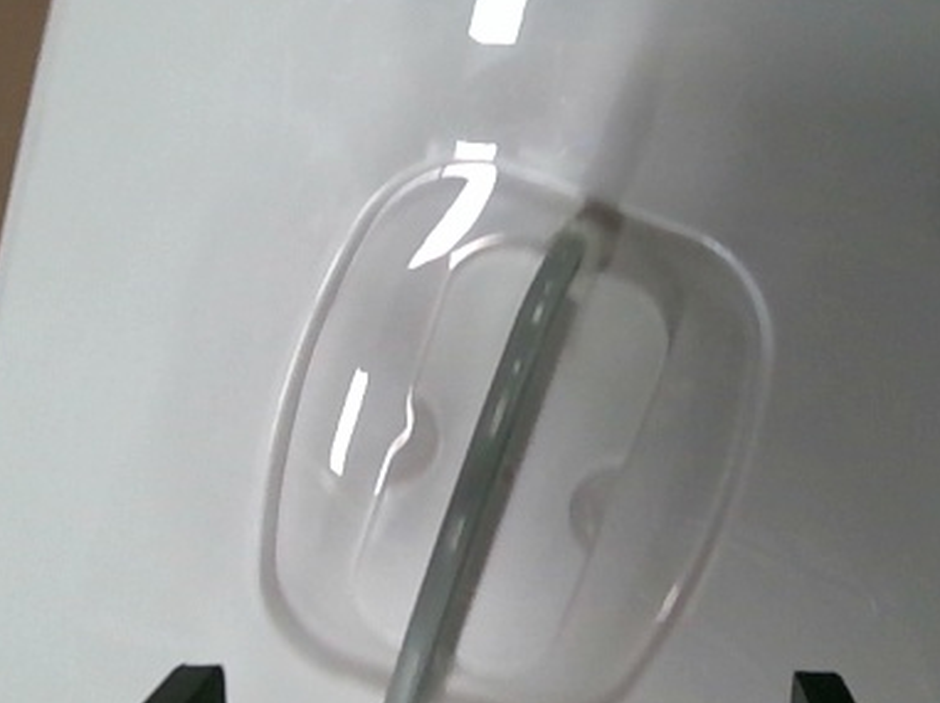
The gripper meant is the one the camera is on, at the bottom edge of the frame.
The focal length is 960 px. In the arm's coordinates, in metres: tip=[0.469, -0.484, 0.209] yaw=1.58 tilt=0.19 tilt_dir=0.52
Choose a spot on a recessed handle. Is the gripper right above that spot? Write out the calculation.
Recessed handle: pixel (479, 492)
Spot straight below the gripper: (500, 490)
Error right in the image ≈ -0.006 m
Error up in the image ≈ 0.000 m
Image right, in the arm's axes = (cos(yaw), sin(yaw)) = (cos(1.58), sin(1.58)) = (-0.009, 1.000)
Image up, in the arm's axes = (-sin(yaw), cos(yaw)) = (-1.000, -0.009)
Move = error right × image right + error up × image up = -0.006 × (-0.009, 1.000) + 0.000 × (-1.000, -0.009) = (0.000, -0.006) m
Target = tip + move = (0.469, -0.484) + (0.000, -0.006) = (0.469, -0.490) m
Length of the move = √(0.000² + (-0.006)²) = 0.006 m
Lined up (within 0.02 m)? 0.006 < 0.02, so yes
